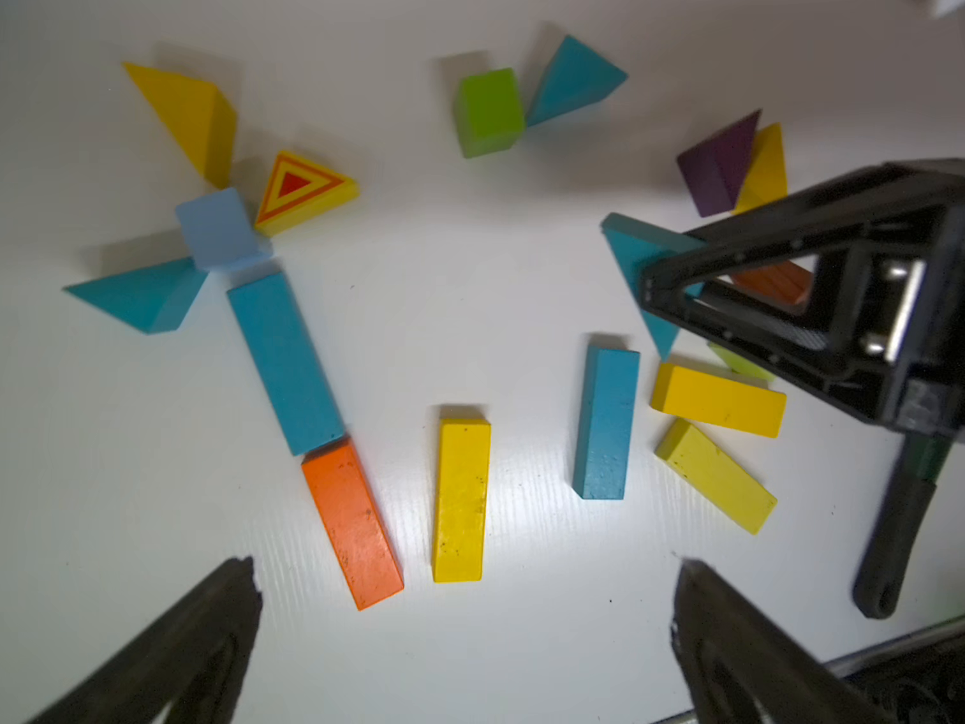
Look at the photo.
[INFO] pre-approach end effector alignment for the green cube at 490,119: 0.5 in to the right and 3.3 in up.
[INFO] TCP advance needed to reach the yellow bar at 464,432: 5.4 in.
[INFO] fingertip plane to the green cube at 490,119: 7.2 in.
